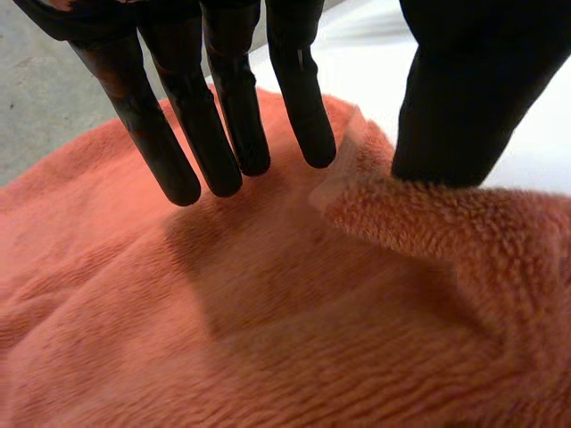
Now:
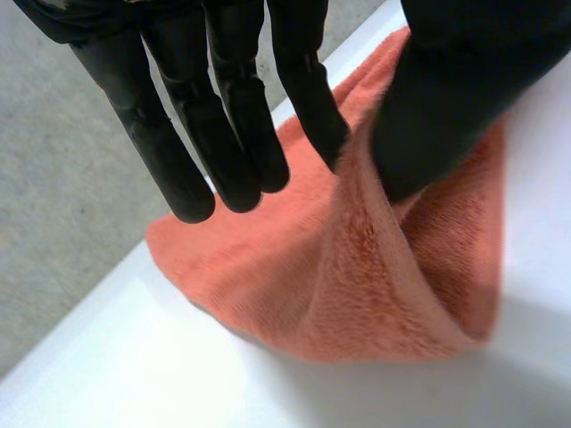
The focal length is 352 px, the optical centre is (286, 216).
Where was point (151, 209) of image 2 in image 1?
[88, 124]
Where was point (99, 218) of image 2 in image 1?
[29, 119]
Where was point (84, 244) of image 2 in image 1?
[8, 140]
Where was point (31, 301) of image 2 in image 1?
out of view
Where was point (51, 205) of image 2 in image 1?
out of view
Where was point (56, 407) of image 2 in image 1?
out of view
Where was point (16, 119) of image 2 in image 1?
out of view
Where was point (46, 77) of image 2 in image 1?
out of view
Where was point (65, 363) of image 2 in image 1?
out of view
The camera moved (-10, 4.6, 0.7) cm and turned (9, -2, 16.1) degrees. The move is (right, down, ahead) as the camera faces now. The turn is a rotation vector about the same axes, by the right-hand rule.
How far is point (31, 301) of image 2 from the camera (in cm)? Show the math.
In image 1: out of view, so can't triangulate
Depth by eye ≈ 53.5 cm
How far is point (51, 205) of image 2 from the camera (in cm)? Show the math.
In image 1: out of view, so can't triangulate
Depth by eye ≈ 53.6 cm
